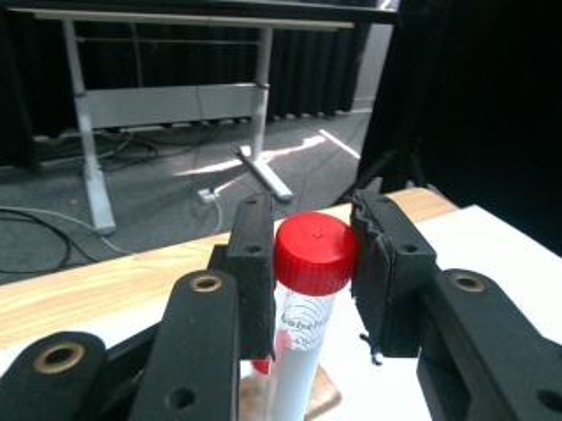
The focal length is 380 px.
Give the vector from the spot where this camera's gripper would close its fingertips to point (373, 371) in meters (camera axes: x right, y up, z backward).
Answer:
(0.068, -0.129, -0.208)

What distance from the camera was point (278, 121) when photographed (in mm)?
2353

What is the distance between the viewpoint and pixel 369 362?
0.327 meters

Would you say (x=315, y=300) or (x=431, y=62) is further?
(x=431, y=62)

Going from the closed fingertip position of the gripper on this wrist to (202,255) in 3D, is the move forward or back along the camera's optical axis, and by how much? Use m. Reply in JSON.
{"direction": "forward", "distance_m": 0.327}

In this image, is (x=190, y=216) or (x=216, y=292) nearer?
(x=216, y=292)

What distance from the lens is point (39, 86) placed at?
5.456ft

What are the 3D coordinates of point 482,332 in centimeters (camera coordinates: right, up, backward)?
(3.1, -1.9, -5.9)

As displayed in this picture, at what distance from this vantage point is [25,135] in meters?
1.304

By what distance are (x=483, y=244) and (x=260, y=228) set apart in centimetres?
49.0

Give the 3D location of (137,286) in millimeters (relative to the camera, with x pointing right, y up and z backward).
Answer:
(-147, -78, -387)

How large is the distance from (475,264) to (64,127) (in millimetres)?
1929

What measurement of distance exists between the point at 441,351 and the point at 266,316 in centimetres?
3.4

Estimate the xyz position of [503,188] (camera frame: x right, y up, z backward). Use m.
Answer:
(0.713, 0.070, -1.224)

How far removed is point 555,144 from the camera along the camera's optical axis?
1057 mm

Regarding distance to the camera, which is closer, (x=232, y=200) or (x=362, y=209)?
(x=362, y=209)

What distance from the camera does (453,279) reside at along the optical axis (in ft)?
0.238

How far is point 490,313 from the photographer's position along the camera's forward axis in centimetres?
6.3

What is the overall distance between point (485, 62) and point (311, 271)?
4.486 feet

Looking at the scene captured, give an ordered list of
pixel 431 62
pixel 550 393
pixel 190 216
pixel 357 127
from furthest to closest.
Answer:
pixel 357 127, pixel 190 216, pixel 431 62, pixel 550 393

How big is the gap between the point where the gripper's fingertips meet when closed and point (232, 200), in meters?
1.490

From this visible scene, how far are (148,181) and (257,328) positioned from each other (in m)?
1.656

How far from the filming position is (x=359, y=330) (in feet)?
1.164

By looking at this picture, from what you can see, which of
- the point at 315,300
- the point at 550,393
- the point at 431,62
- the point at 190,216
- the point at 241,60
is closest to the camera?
the point at 550,393

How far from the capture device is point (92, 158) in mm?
1487

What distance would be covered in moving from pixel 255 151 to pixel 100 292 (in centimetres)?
148.3

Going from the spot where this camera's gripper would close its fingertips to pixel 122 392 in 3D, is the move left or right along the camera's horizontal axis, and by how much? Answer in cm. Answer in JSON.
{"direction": "left", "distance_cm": 3.5}
